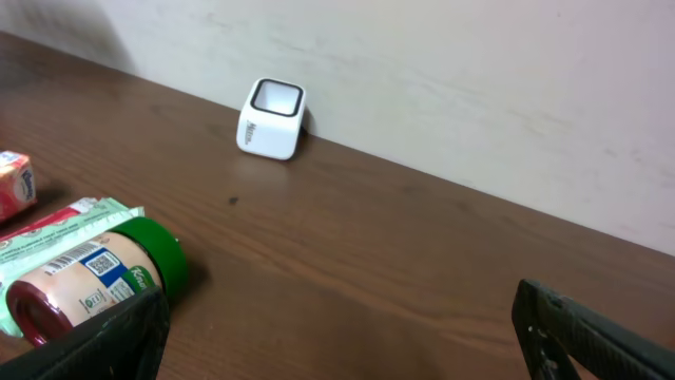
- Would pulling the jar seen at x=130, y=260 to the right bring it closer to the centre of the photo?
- yes
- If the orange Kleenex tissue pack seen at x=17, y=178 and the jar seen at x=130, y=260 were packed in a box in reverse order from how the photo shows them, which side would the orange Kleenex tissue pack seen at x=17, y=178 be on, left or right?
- right
